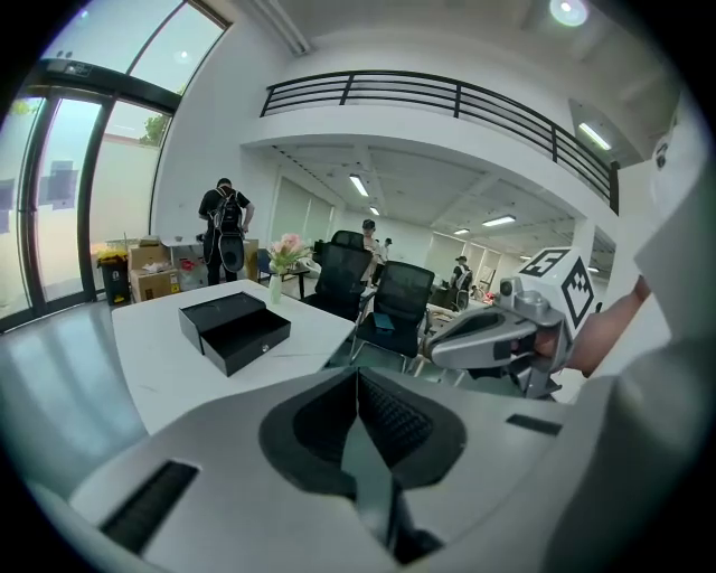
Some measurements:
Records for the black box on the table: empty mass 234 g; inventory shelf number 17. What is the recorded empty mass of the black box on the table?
The recorded empty mass of the black box is 234 g.
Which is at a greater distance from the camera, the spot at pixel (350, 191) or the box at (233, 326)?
spot at pixel (350, 191)
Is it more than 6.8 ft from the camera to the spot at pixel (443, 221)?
yes
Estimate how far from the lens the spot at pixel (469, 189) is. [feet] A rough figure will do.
8
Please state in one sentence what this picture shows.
The picture shows a wide-angle view from a gripper in a bright indoor workspace, with a white table, office chairs and several people in the background.
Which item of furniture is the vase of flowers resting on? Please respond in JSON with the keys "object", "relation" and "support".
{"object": "vase of flowers", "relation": "on", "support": "white table"}
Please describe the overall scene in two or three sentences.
The scene is a spacious white room with large glass doors on the left and an upper level bordered by a dark railing. A white table holding an open black box and a vase of flowers stands near black office chairs, while several people are visible farther back. Gripper equipment occupies the foreground, and a hand-held device bearing a black-and-white marker cube appears on the right.
